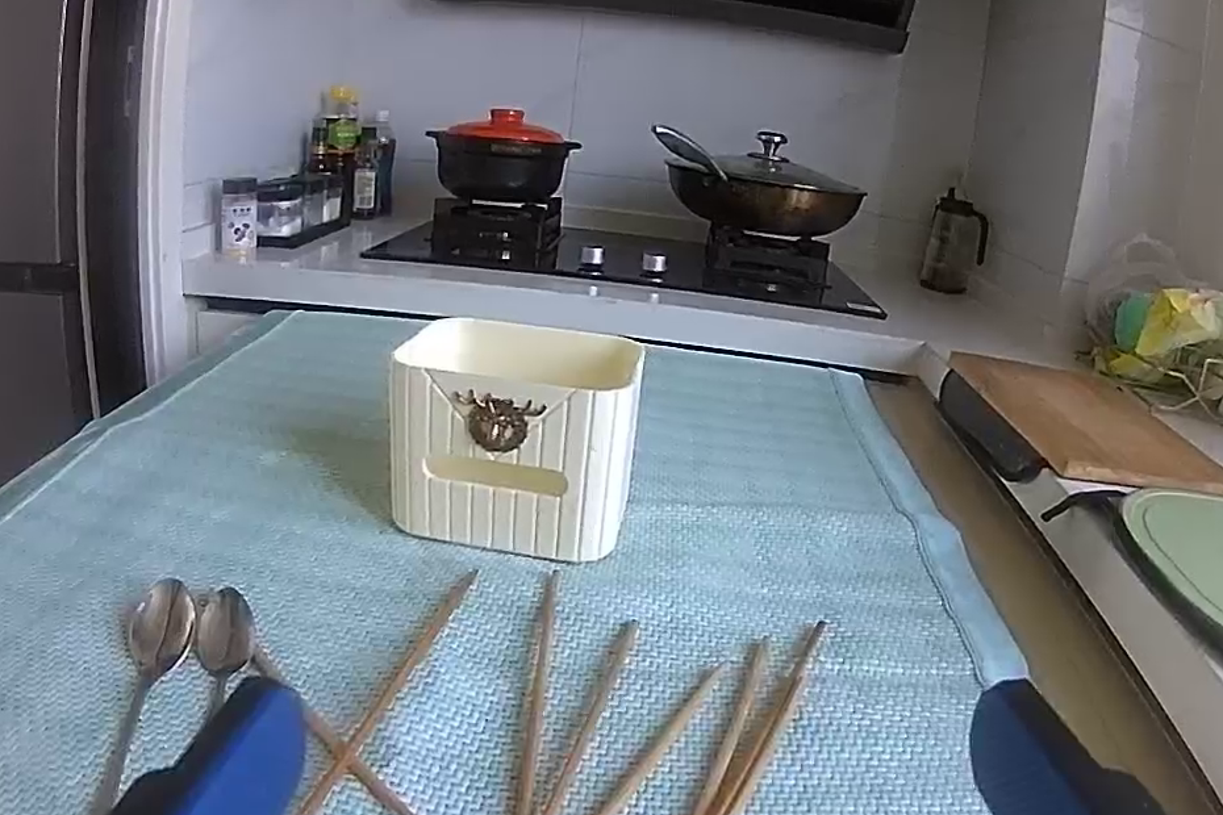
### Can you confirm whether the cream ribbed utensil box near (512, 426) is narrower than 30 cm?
Yes

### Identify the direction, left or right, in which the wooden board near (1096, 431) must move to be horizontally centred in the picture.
left

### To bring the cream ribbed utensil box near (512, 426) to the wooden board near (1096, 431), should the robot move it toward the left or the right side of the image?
right

